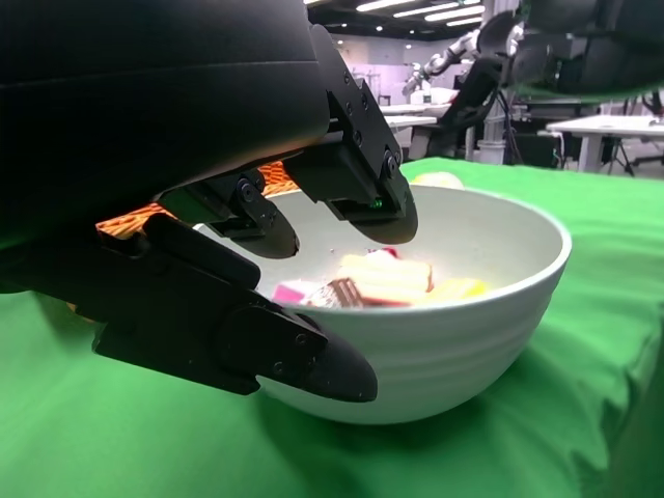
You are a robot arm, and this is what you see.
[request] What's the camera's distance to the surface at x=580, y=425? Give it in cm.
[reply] 20.6 cm.
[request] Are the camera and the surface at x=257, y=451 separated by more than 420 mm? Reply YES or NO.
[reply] NO.
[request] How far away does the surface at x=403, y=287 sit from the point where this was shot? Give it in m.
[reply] 0.279 m.
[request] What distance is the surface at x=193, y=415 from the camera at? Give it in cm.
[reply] 22.7 cm.
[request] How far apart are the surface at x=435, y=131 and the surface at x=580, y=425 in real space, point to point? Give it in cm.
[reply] 200.0 cm.
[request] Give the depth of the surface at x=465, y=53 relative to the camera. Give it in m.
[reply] 2.433 m.
